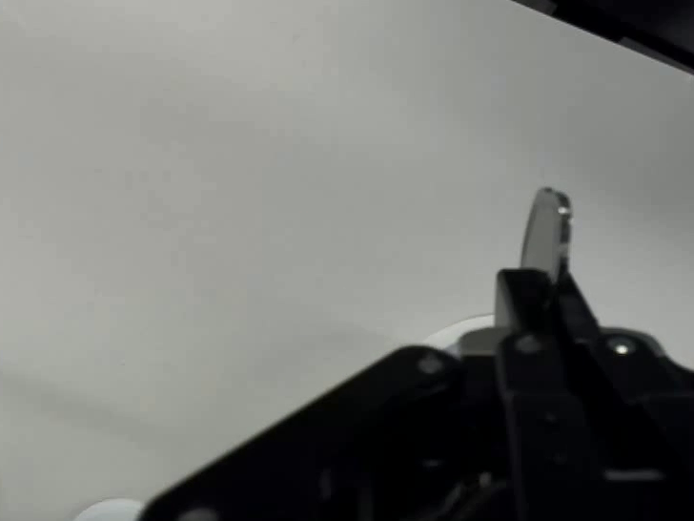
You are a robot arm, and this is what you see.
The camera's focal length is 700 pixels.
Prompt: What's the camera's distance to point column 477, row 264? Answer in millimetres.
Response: Roughly 324 millimetres.

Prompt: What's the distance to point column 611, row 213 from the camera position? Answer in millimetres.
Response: Roughly 327 millimetres.

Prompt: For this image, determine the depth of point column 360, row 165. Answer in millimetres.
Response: Roughly 328 millimetres.

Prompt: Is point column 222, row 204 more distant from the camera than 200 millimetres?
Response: Yes.

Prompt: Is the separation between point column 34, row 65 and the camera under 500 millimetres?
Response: Yes.

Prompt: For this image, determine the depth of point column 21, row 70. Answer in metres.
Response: Roughly 0.332 metres.

